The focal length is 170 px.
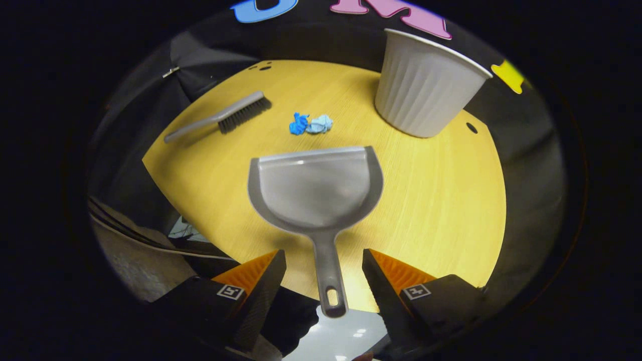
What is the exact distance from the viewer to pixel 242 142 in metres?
0.283

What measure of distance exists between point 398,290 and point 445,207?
0.764 feet

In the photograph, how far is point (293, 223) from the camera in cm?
21.8

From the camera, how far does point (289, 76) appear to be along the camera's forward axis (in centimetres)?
40.1

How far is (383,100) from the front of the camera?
0.261m

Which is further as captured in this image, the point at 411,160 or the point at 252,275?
the point at 411,160

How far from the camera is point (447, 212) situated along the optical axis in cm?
21.9

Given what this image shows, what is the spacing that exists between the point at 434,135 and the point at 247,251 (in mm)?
435

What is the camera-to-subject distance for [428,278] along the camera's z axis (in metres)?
0.076

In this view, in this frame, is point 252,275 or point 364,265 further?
point 364,265

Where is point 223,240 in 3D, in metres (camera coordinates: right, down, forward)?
(-0.156, 0.101, 0.206)

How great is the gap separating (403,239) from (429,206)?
81 mm

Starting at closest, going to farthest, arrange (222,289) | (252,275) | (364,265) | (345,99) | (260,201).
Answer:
1. (222,289)
2. (252,275)
3. (364,265)
4. (260,201)
5. (345,99)

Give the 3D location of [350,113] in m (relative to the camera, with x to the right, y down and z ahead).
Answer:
(0.063, -0.176, 0.314)

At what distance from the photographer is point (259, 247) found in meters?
0.205

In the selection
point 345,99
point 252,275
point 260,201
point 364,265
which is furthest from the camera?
point 345,99

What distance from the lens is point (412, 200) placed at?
0.231 m

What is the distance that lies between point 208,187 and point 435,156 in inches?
17.72

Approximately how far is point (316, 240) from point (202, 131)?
40.0 centimetres

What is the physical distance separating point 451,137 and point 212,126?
609mm

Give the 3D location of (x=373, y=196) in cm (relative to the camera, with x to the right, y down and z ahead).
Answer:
(6.7, 1.8, 20.3)

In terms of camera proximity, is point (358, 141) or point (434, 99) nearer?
point (434, 99)

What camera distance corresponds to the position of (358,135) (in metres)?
0.287
